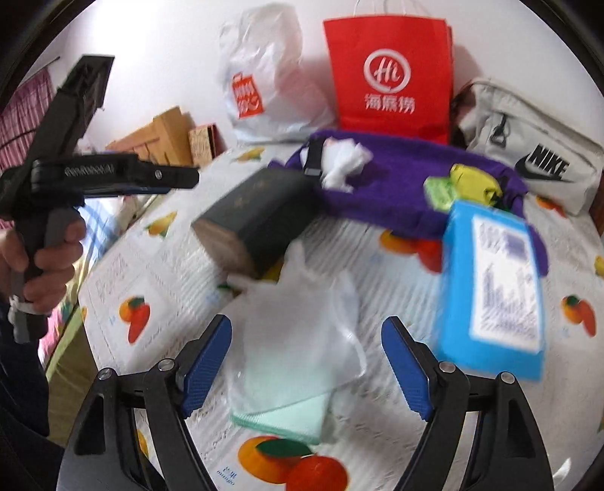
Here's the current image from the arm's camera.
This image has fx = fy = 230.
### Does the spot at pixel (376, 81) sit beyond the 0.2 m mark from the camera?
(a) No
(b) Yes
(b) Yes

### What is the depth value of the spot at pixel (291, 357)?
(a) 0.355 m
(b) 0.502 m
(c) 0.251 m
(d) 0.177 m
(d) 0.177 m

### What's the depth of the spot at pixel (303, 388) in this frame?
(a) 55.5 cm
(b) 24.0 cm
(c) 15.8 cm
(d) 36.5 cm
(c) 15.8 cm

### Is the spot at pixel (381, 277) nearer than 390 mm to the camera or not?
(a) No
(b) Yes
(b) Yes

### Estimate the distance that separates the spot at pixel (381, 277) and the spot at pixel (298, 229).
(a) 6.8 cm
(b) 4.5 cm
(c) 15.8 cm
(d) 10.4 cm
(d) 10.4 cm

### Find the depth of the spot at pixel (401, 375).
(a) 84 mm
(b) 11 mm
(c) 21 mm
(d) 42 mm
(a) 84 mm

